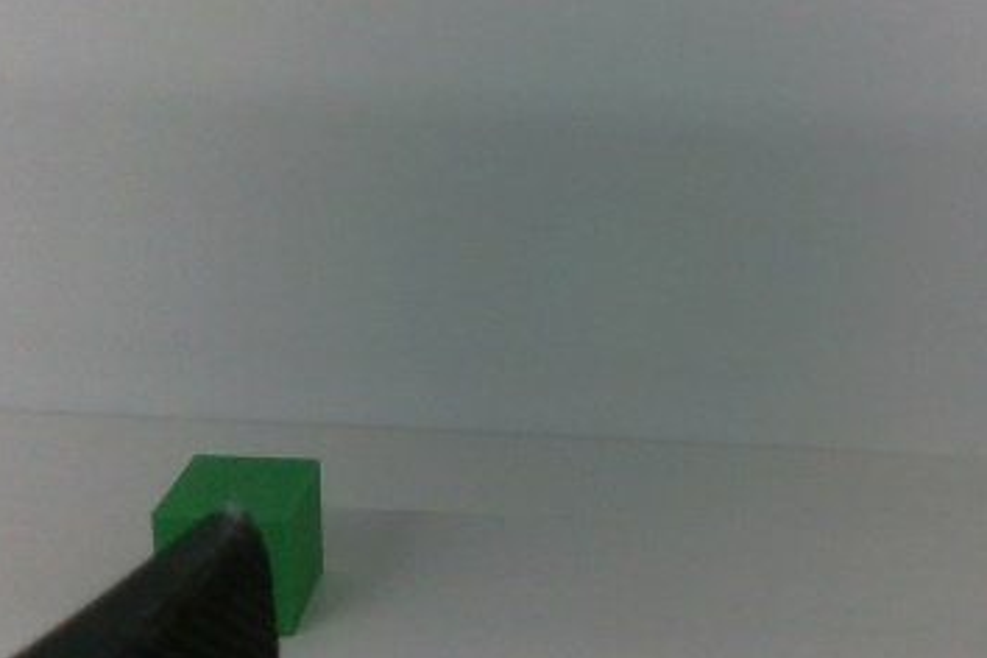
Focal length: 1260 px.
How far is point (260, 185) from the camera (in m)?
0.615
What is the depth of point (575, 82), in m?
0.597
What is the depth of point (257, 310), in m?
0.635
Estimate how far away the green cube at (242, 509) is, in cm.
50.6
